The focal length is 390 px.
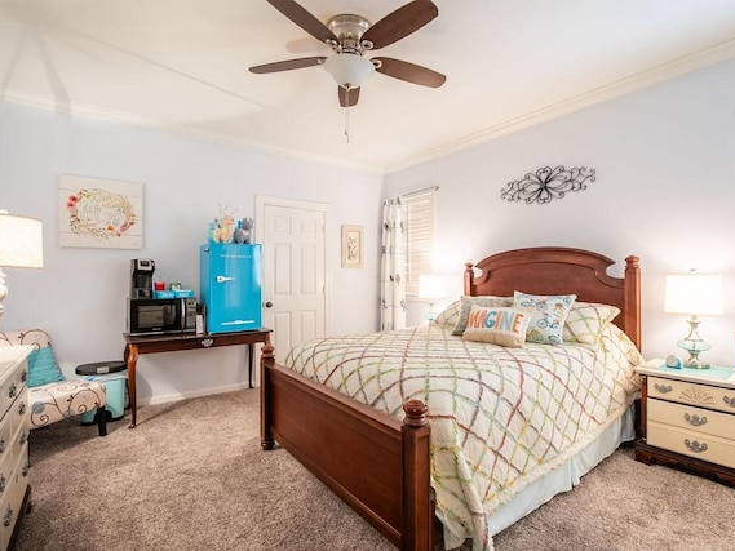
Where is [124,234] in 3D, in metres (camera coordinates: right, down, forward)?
(-2.21, -0.38, 3.52)

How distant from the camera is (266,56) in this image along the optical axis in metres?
2.60

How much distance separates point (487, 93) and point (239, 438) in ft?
10.9

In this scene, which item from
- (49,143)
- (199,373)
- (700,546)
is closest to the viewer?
(700,546)

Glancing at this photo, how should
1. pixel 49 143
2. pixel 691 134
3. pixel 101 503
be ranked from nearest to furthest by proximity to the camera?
pixel 101 503 → pixel 691 134 → pixel 49 143

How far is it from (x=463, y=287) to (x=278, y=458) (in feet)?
8.34

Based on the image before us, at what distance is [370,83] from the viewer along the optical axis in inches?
116

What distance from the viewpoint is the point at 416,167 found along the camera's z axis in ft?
15.8

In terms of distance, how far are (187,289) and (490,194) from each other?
3201 millimetres

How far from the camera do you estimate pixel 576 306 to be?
2872mm

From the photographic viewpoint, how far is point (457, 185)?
4295 mm

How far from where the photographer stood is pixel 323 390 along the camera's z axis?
2.07 meters

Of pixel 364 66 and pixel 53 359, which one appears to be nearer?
pixel 364 66

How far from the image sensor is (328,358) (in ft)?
7.49

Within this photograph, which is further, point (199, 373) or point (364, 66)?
point (199, 373)

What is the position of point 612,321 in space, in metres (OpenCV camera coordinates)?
(1.87, 0.35, 2.94)

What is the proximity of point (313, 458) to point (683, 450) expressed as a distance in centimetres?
220

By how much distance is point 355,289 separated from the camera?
5.04m

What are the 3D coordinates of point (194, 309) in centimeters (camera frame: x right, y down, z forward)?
(-154, 30, 343)

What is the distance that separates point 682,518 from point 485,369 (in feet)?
4.00

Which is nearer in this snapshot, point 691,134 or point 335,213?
point 691,134

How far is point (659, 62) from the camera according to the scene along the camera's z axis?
2709mm

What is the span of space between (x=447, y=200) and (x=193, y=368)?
3.25 m
